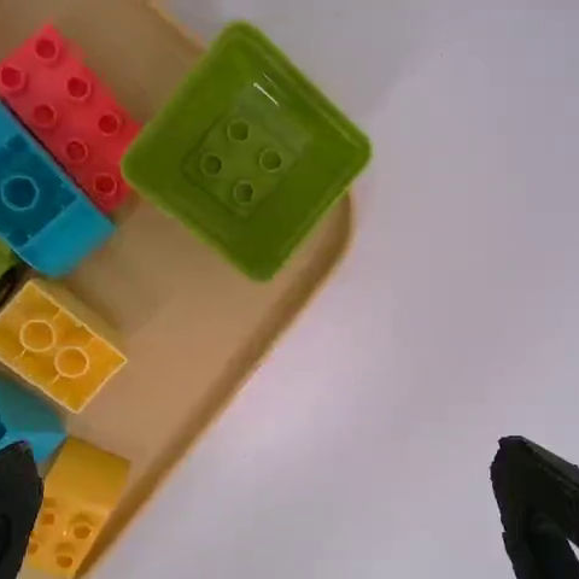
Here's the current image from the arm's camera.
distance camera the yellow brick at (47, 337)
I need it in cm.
Roughly 18.5 cm.
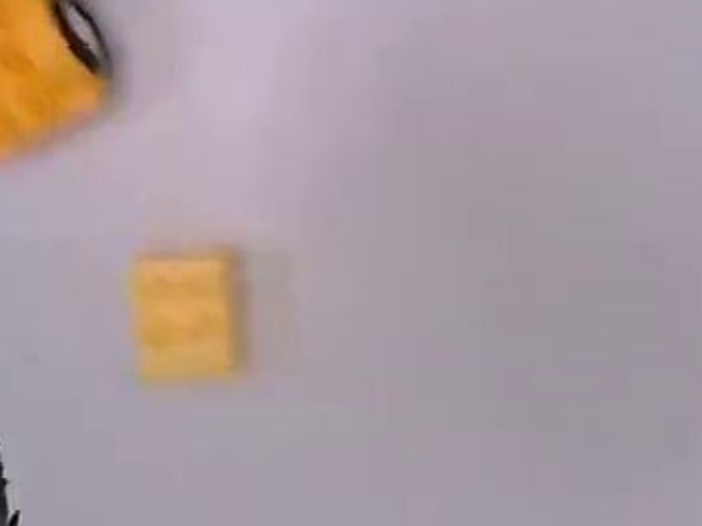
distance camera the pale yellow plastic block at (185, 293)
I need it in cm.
Roughly 25.8 cm.
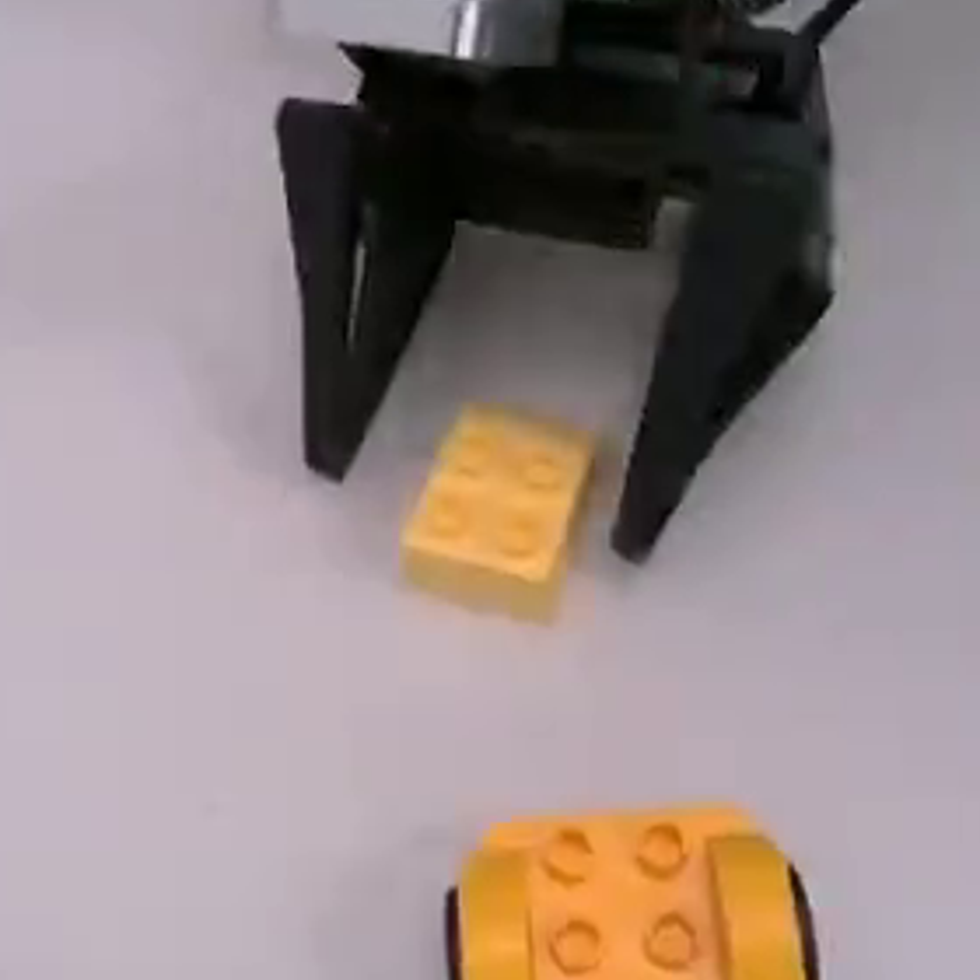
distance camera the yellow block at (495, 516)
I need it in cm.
Roughly 28.6 cm.
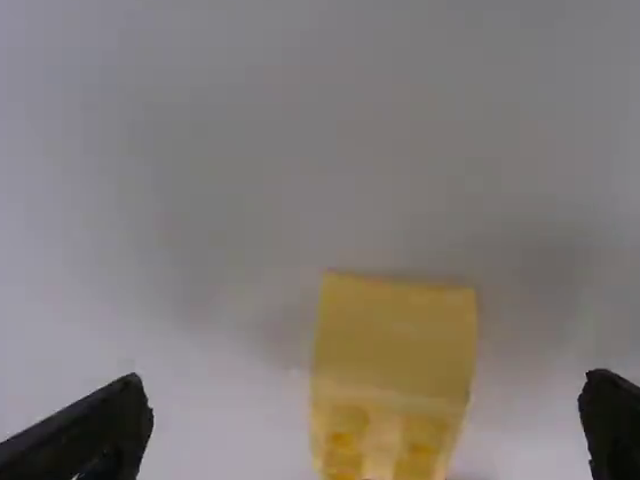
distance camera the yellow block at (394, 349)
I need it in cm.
Roughly 8.4 cm.
